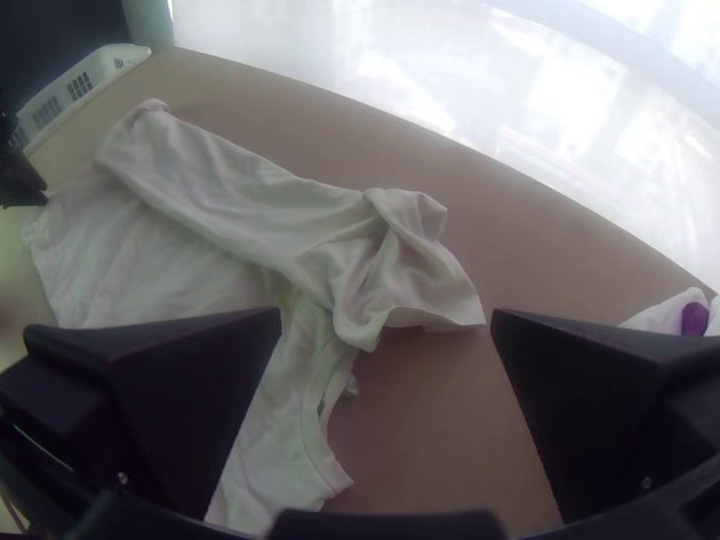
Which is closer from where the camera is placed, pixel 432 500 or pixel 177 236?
pixel 432 500

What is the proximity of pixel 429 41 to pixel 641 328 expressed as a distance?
54.7cm

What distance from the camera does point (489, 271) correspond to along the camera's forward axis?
32.0 centimetres

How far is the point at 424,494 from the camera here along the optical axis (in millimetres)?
223

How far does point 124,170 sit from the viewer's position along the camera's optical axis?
0.379 meters

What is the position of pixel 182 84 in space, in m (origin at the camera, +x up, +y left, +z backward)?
(0.317, 0.327, -0.489)

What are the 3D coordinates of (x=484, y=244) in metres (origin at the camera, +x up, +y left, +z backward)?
(0.024, -0.127, -0.334)

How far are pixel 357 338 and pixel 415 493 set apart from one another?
13.4 centimetres

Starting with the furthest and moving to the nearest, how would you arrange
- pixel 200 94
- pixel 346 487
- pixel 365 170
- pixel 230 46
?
pixel 230 46, pixel 200 94, pixel 365 170, pixel 346 487

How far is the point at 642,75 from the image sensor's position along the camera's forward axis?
0.312 meters

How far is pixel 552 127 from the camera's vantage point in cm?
48.0

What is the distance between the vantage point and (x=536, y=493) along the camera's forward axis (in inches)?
8.47

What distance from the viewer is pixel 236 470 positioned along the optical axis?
23.0cm

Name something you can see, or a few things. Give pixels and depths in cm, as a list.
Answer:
- folded strip (399, 270): 27.4 cm

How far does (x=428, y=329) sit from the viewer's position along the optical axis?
28.5cm

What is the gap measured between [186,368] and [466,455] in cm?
24.7

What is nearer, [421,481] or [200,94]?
[421,481]

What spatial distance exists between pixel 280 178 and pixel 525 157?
17.86 inches
